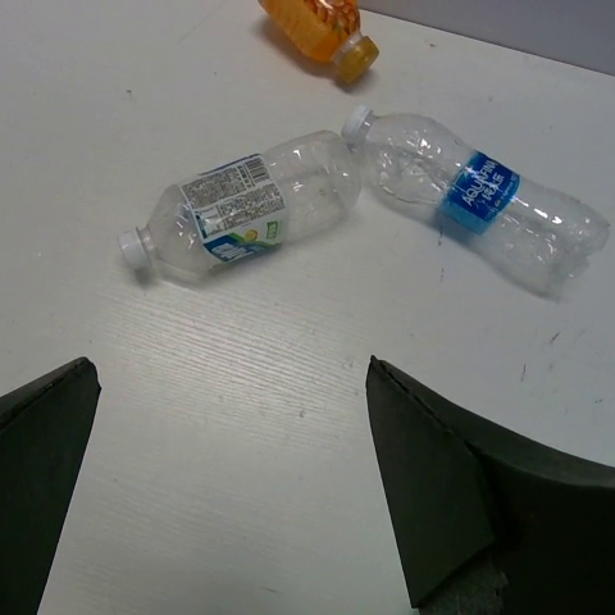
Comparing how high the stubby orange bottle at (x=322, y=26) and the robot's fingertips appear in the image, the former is higher.
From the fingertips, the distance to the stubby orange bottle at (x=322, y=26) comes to 402 millimetres.
